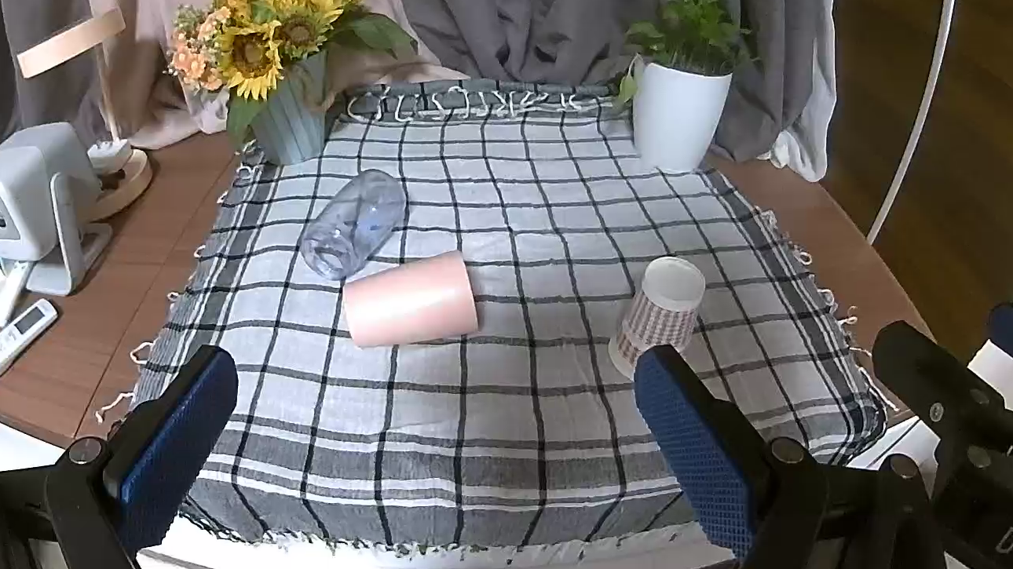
Prompt: I want to know how far the pink cup at (417, 301) is from the checked cloth at (509, 432). In centimeters, please. Return JSON.
Response: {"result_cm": 13.1}

Prompt: I want to know how far the remote at (42, 319) is from the white plant pot at (678, 106). In centimeters, please. Return JSON.
Response: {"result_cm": 85.1}

Prompt: i wonder if the pink cup at (417, 301) is wider than 5 centimeters
Return JSON.
Response: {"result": true}

Prompt: Quick one: depth of the remote at (42, 319)? In centimeters, please. Return JSON.
Response: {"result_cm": 43.2}

Prompt: Estimate the physical length of the pink cup at (417, 301) from the picture. In centimeters, please. Return JSON.
Response: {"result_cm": 10.8}

Prompt: Where along the depth axis is the checked cloth at (509, 432), counting from the camera? In centimeters, please. Return JSON.
Response: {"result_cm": 34.6}

Prompt: What depth does the camera see the pink cup at (417, 301) at? In centimeters, please. Return JSON.
Response: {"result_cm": 39.3}

Prompt: Estimate the distance from the camera to the white plant pot at (678, 106). In centimeters, please. Return JSON.
Response: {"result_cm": 56.4}

